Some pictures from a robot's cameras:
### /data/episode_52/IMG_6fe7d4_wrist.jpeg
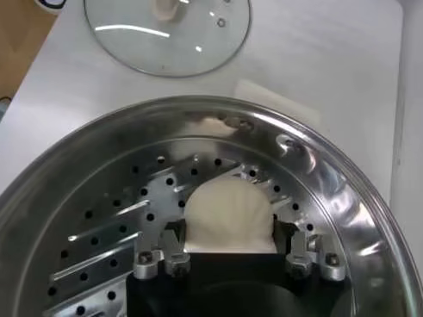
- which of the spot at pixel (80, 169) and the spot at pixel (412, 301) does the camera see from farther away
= spot at pixel (80, 169)
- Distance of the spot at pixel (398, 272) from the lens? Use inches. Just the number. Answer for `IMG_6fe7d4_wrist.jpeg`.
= 7.6
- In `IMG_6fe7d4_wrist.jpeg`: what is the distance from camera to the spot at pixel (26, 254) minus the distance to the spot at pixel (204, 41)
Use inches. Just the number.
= -10.2
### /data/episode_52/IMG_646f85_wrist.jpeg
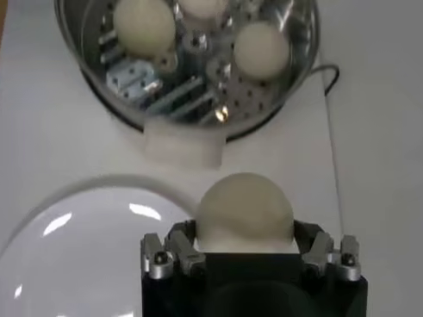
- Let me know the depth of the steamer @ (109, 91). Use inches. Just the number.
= 11.4
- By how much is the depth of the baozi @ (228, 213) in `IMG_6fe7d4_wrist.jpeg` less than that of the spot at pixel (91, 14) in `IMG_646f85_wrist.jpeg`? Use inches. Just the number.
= 5.3
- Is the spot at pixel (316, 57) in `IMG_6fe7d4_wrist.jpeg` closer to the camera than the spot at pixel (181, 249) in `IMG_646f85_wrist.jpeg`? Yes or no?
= no
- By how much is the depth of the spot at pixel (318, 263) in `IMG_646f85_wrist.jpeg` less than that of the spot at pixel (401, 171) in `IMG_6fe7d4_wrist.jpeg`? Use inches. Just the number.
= 12.1
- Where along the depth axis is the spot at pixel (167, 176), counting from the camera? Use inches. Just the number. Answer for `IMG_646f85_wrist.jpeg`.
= 19.0
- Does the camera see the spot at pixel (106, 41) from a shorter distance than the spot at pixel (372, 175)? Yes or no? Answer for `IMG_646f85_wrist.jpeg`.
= yes
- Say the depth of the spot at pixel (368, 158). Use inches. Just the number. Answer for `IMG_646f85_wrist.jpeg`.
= 17.5
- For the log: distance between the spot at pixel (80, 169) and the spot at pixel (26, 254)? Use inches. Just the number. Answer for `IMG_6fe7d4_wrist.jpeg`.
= 2.9
